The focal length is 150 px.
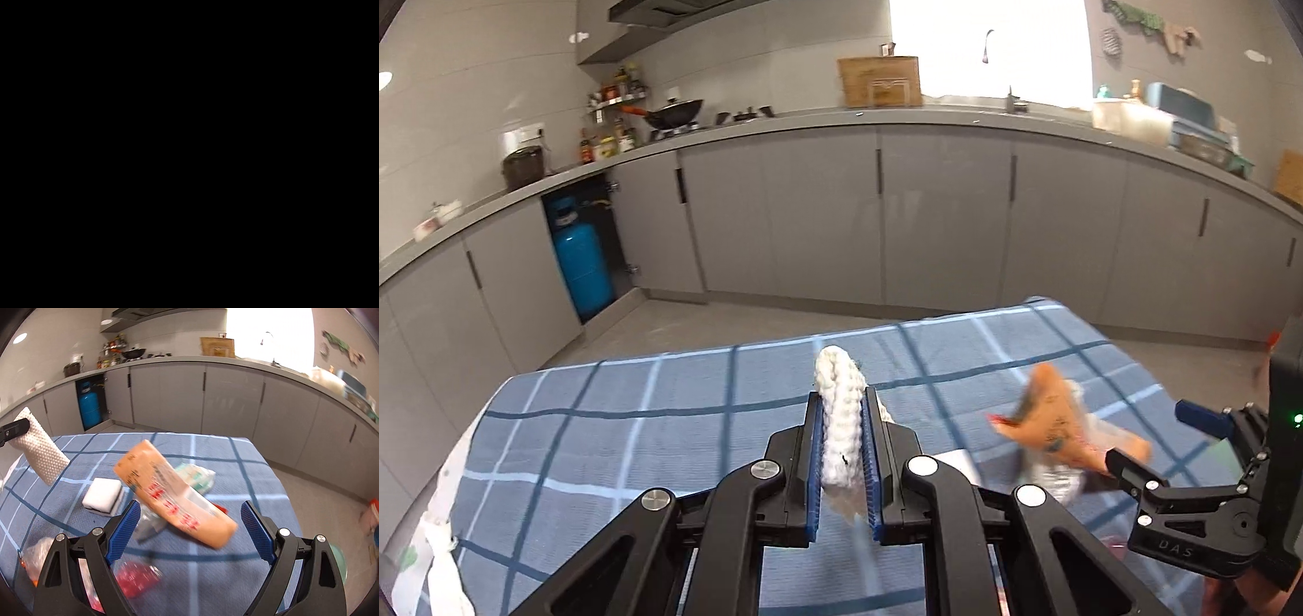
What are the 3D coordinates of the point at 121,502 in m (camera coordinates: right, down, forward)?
(-0.110, 0.063, 0.212)

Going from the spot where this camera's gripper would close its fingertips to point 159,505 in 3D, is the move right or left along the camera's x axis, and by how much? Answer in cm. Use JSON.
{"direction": "left", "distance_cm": 3.4}

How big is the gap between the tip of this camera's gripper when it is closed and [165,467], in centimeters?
6.1

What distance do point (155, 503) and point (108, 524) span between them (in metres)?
0.078

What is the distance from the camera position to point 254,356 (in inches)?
41.98

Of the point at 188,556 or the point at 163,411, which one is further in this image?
the point at 163,411

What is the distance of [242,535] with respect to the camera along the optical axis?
178mm

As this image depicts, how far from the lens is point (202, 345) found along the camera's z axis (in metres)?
1.121

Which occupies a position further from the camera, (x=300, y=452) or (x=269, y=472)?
(x=300, y=452)

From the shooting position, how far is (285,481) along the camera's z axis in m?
0.971

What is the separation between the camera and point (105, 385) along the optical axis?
55.41 inches

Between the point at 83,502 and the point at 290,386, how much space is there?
3.702 ft

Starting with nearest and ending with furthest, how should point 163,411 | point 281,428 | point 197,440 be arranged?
point 197,440 → point 281,428 → point 163,411

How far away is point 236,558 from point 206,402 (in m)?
1.084

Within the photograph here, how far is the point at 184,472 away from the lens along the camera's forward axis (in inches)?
8.83

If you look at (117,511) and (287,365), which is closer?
(117,511)

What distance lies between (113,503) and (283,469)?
1231mm

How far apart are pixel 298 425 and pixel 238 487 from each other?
0.930m

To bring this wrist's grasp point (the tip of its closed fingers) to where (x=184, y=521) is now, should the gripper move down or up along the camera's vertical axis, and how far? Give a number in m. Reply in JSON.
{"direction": "down", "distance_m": 0.027}

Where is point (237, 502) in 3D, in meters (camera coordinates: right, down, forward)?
(0.078, 0.063, 0.226)

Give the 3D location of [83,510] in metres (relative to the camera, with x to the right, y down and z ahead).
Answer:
(-0.177, 0.077, 0.188)

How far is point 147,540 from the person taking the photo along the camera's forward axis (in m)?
0.169

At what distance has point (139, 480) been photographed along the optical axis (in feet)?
0.497

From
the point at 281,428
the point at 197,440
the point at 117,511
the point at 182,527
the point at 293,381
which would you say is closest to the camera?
the point at 182,527

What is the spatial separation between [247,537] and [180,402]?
1169mm

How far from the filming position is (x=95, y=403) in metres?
1.451

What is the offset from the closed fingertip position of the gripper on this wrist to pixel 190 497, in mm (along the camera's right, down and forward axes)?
(0, 4, 46)
